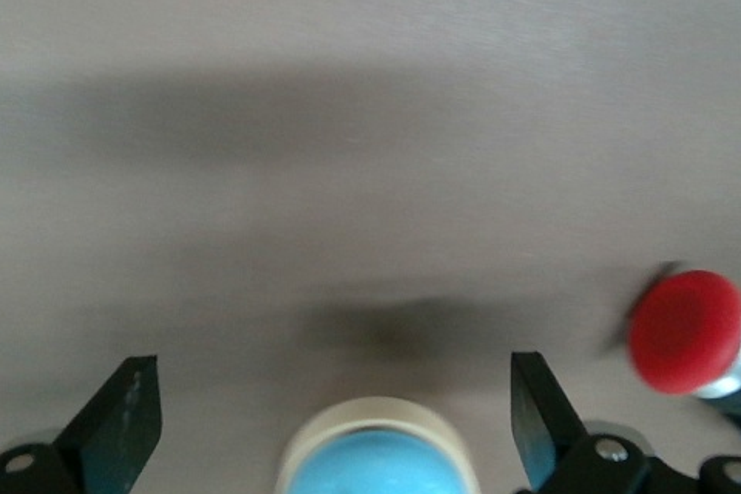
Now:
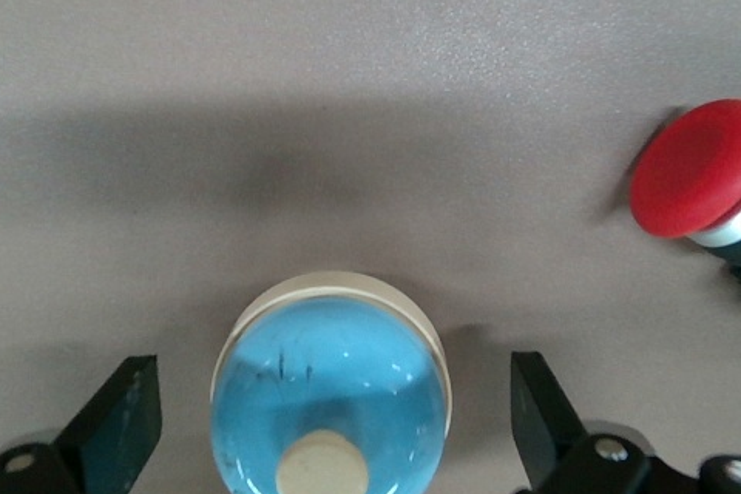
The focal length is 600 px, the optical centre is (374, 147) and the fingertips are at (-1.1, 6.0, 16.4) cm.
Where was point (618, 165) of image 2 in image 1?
[618, 308]
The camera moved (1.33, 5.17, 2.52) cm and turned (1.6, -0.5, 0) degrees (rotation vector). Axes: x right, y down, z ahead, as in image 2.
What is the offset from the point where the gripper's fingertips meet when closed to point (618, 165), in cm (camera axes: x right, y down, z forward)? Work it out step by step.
Match in image 1: (618, 308)
Lens distortion: small
Without the rotation = (618, 308) rotated by (-1.6, 0.5, 0) degrees = (626, 327)
Disparity in y = 327 - 165 = 162 px
Pixels from centre = 327 - 147 = 180 px
Depth = (focal length * move down - pixels from centre * move ahead) / disparity = (600 * 5.17 - 180 * 2.52) / 162 = (3102 - 453.6) / 162 = 2648.4 / 162 = 16.3 cm
Right of the camera = (x - centre x) * depth / focal length = (618 - 374) * 16.3 / 600 = 6.6 cm
Down from the camera = (y - centre y) * depth / focal length = (165 - 147) * 16.3 / 600 = 0.5 cm
Offset = (right, down, depth) - fingertips = (6.6, 0.5, 16.3) - (-1.1, 6.0, 16.4) = (7.7, -5.5, -0.1) cm
Would the fingertips close on that exact spot? no
